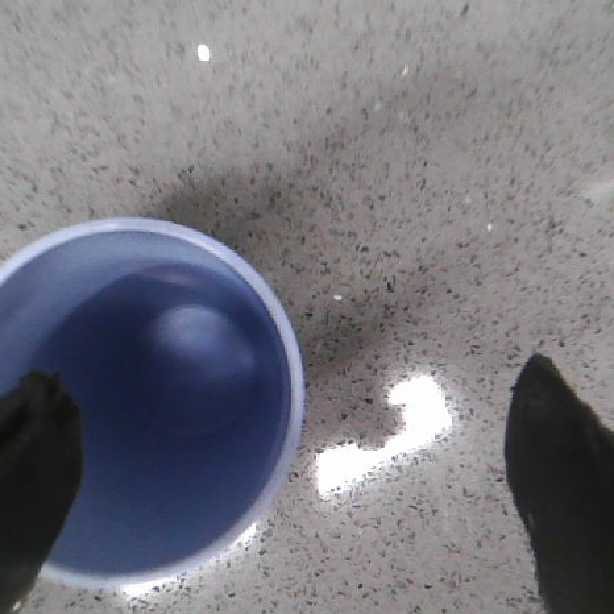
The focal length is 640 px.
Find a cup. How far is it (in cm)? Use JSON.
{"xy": [167, 336], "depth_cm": 24.6}
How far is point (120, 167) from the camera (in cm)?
25.2
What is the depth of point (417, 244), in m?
0.253
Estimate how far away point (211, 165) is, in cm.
25.3
